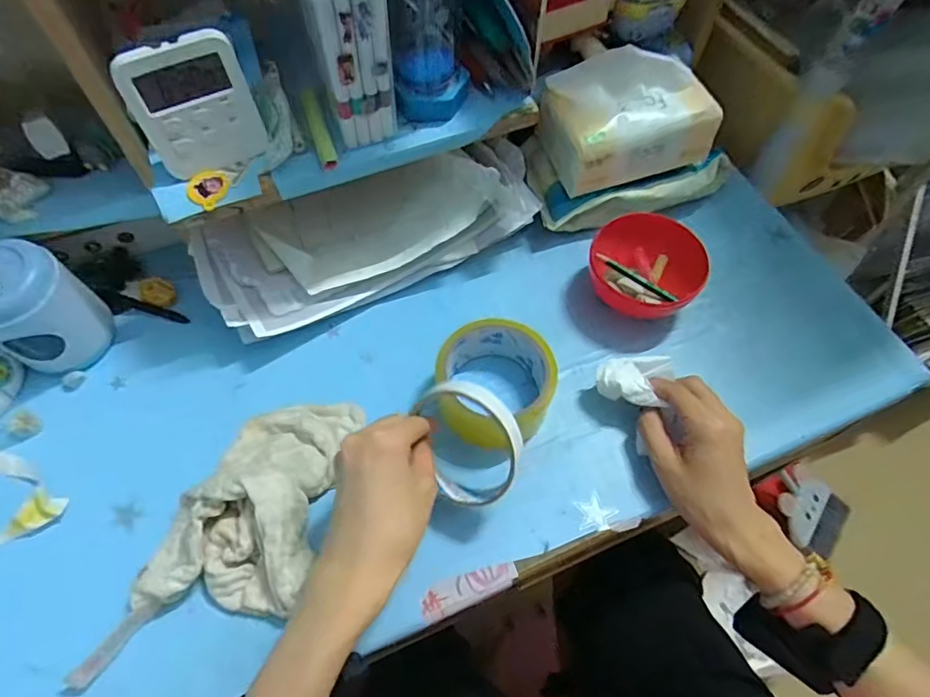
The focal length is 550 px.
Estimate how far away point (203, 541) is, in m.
0.356
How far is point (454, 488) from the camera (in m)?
0.370
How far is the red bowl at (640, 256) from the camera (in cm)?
50.0
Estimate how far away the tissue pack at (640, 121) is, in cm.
49.8
